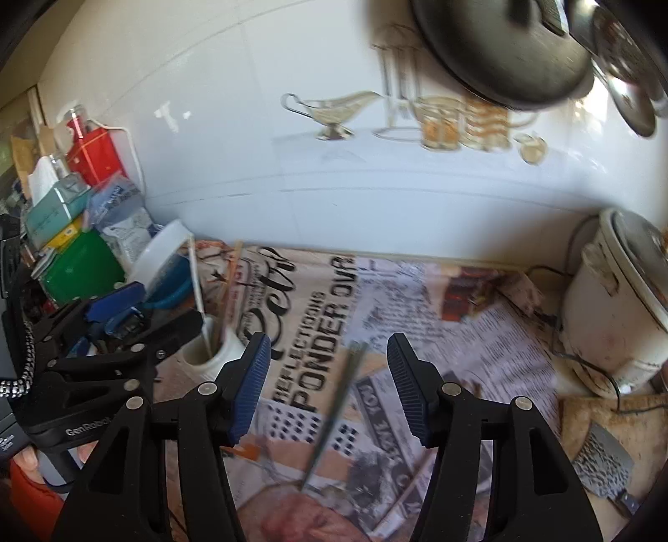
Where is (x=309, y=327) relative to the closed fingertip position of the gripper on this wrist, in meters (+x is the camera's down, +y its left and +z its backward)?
(0.048, 0.029, -0.284)

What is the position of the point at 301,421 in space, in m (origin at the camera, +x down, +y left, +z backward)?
(0.195, 0.033, -0.304)

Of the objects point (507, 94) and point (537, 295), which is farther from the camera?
point (537, 295)

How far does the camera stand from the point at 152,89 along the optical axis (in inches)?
11.35

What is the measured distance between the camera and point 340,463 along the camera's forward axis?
0.26m

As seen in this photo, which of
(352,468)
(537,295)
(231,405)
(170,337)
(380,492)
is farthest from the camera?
(537,295)

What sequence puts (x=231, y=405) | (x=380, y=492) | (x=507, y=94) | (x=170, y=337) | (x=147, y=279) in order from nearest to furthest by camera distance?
(x=231, y=405) → (x=170, y=337) → (x=507, y=94) → (x=380, y=492) → (x=147, y=279)

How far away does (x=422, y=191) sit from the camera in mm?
339

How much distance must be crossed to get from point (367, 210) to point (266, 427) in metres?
0.35

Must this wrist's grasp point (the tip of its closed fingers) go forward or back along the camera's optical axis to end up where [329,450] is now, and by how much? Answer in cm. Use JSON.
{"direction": "forward", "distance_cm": 14.1}

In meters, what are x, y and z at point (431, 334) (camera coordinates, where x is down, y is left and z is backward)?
(0.090, -0.159, -0.362)

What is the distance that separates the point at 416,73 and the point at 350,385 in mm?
413

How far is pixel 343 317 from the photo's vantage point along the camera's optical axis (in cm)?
41.5

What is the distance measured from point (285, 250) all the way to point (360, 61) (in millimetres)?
334

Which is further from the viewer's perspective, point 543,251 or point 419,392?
point 543,251

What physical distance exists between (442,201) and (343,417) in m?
0.33

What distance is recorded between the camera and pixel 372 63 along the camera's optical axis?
0.23m

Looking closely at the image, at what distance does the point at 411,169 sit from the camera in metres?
0.32

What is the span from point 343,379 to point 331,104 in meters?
0.37

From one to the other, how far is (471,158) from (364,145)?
148 millimetres

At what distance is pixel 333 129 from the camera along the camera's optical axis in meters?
0.31

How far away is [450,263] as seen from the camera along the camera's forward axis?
1.280 ft

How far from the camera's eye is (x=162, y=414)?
0.06 metres

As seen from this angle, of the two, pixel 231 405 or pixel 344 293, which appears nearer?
pixel 231 405

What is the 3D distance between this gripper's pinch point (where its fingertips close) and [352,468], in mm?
235

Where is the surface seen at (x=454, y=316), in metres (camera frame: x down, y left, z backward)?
(0.066, -0.205, -0.375)

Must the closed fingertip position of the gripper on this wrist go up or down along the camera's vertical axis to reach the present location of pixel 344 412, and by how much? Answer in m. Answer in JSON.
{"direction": "down", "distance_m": 0.144}
